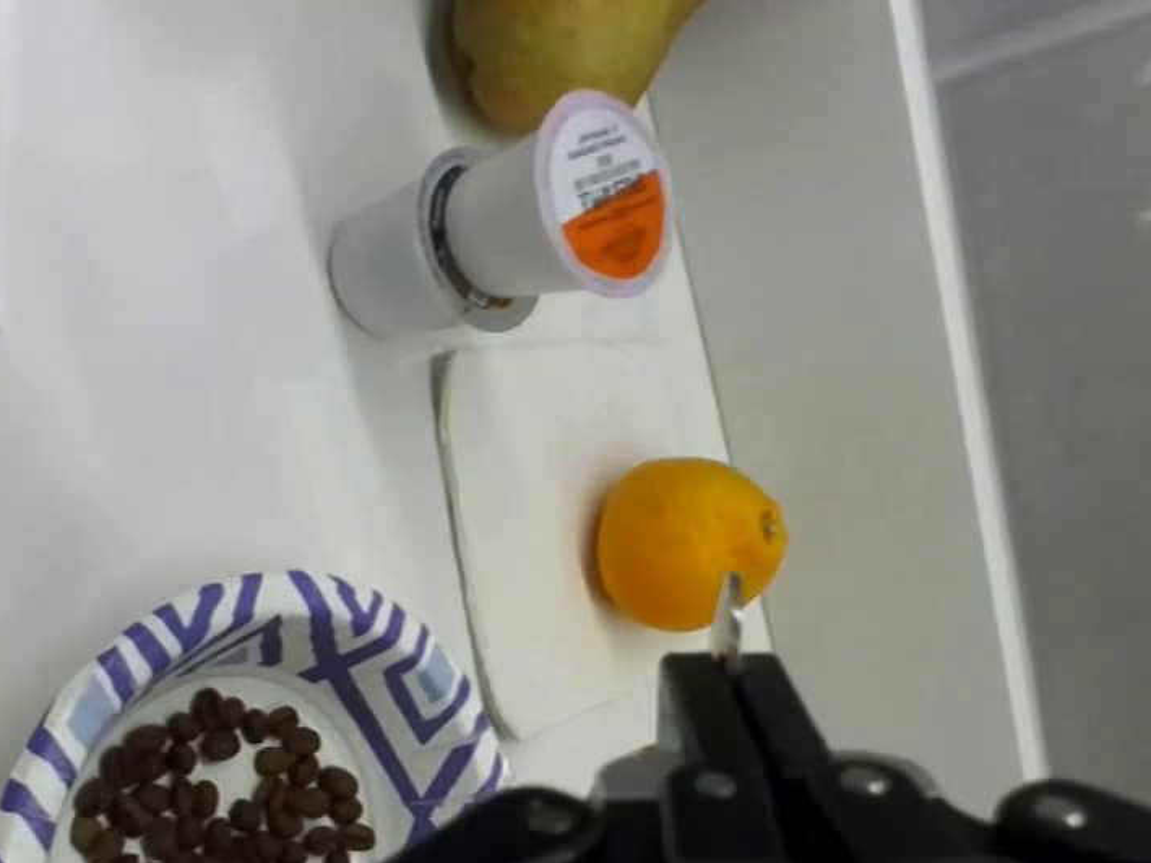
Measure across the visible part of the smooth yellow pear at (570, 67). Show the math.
Real size ≈ 6.4 cm
Edge pixels: (456, 67), (658, 67)
Apparent size = 658 - 456 = 202 px
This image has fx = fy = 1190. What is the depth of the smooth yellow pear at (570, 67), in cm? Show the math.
Distance = focal length × real size / apparent size = 1190 × 6.4 / 202 = 37.7 cm
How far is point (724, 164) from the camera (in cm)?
44.5
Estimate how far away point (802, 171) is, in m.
0.43
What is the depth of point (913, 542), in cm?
44.6
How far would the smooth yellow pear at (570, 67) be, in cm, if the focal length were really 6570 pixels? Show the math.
Distance = focal length × real size / apparent size = 6570 × 6.4 / 202 = 208.2 cm
